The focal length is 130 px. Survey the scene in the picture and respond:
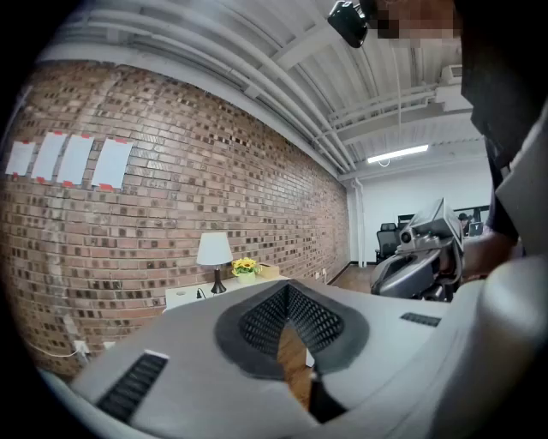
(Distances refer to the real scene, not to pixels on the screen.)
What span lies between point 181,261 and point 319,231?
1.878m

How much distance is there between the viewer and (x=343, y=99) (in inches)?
54.59

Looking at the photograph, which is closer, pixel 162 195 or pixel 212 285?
pixel 162 195

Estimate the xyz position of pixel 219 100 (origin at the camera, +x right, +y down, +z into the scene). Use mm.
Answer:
(-593, -1071, 913)

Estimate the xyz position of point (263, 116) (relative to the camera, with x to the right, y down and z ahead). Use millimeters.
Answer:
(-229, -1161, 1307)

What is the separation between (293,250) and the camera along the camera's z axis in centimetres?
150.7

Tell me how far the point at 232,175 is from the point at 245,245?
23.50 inches

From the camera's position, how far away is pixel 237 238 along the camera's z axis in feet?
3.273

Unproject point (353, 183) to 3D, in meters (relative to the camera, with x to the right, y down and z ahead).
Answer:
(1.884, -0.839, 3.170)

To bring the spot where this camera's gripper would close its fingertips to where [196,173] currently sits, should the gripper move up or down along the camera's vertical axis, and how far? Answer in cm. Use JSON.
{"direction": "up", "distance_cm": 34.1}

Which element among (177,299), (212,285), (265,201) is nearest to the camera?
(177,299)

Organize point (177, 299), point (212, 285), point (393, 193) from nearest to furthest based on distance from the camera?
1. point (177, 299)
2. point (212, 285)
3. point (393, 193)

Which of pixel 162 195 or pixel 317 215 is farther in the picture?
pixel 317 215

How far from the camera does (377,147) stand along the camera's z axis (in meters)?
2.438

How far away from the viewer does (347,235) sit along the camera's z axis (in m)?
3.289

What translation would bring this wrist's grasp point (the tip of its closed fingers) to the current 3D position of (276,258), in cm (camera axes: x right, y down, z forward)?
(-7.4, 40.0, 117.9)

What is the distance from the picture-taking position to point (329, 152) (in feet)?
7.460

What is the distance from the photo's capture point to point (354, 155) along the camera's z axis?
291.7 cm

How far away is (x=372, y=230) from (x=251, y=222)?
10.810 ft

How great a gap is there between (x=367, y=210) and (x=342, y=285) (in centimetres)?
212.3

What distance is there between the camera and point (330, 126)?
1608 millimetres

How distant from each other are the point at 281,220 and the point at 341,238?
2.081 metres

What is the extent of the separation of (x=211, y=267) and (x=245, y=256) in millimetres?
287

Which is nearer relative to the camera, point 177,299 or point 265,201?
point 177,299

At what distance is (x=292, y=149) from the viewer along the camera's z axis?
170.7 cm

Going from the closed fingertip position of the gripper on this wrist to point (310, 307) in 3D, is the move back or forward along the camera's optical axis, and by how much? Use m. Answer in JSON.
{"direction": "back", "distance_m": 0.037}

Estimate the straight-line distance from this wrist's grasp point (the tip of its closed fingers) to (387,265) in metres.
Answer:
0.150
